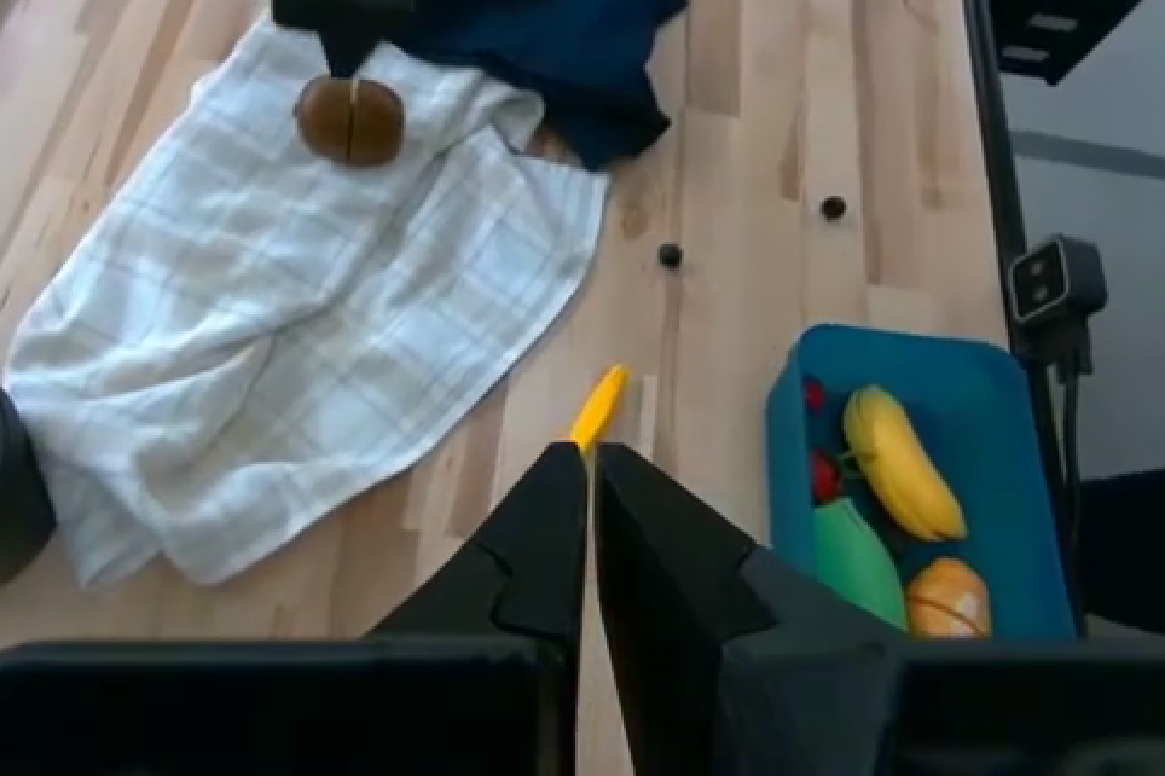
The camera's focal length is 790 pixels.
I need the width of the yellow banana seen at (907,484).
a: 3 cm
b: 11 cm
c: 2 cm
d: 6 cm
a
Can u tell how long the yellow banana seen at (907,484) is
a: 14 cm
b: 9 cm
b
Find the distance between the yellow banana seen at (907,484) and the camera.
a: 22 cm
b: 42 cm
b
